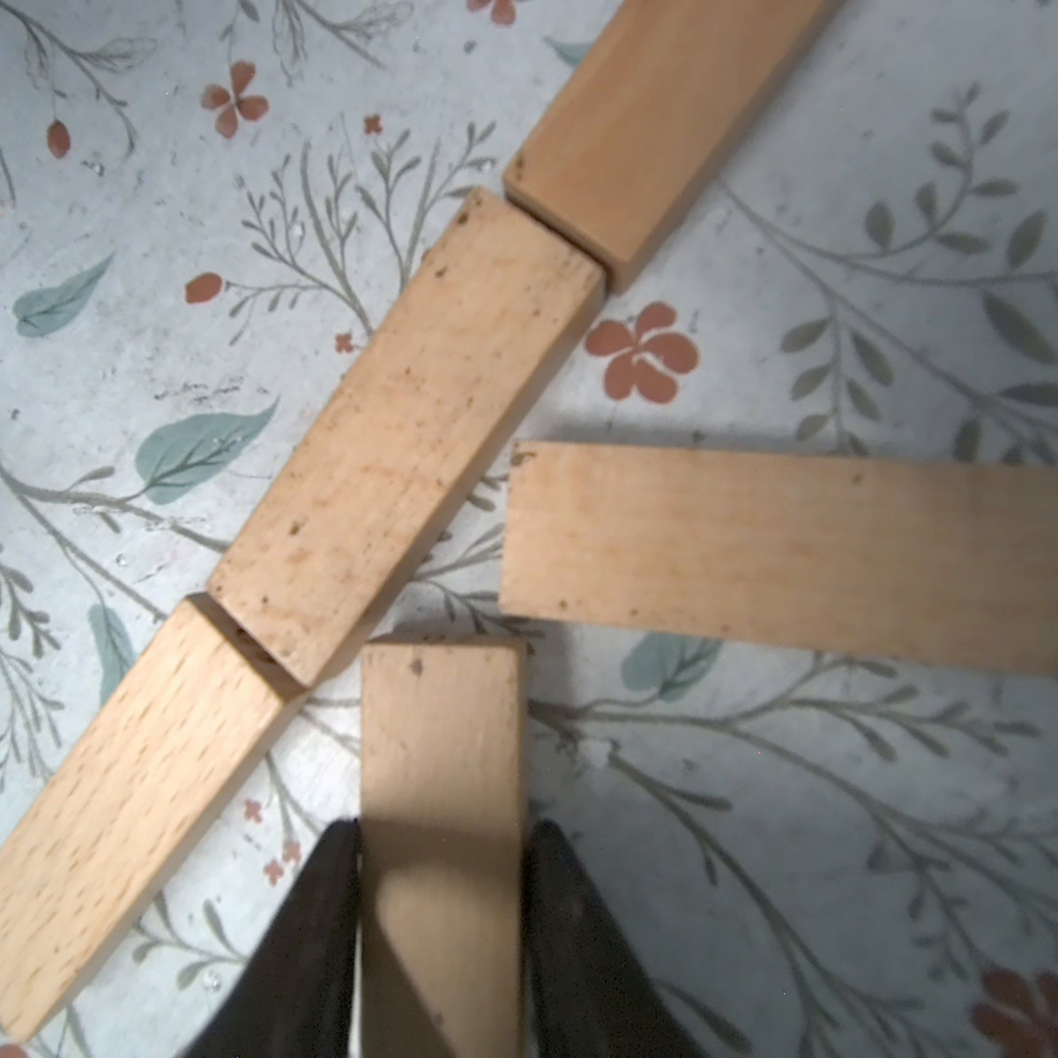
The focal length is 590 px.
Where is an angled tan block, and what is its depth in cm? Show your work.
Location: (200, 707)
Endpoints: (54, 775), (175, 866)
Size in pixels = √((175 − 54)² + (866 − 775)²) = 151 px
Real size ≈ 2.6 cm
Distance from the camera = focal length × real size / size in pixels = 590 × 2.6 / 151 = 10.2 cm
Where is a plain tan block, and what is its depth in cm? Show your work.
Location: (500, 302)
Endpoints: (260, 641), (549, 231)
Size in pixels = √((549 − 260)² + (641 − 231)²) = 502 px
Real size ≈ 7.4 cm
Distance from the camera = focal length × real size / size in pixels = 590 × 7.4 / 502 = 8.7 cm
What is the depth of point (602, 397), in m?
0.100
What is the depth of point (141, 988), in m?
0.111
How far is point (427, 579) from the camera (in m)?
0.105
